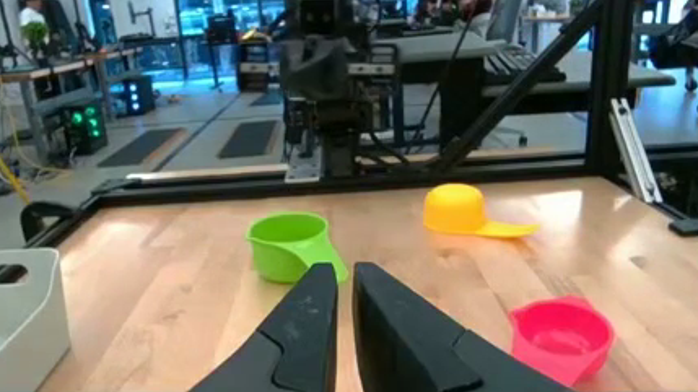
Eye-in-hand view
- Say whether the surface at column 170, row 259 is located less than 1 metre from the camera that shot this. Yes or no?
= yes
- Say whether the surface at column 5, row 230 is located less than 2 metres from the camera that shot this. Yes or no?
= no
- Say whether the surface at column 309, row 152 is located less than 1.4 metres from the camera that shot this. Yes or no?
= yes
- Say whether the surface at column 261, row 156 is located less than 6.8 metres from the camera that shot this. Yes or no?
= yes
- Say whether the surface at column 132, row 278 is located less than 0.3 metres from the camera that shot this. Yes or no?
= no
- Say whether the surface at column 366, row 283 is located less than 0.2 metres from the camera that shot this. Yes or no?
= yes
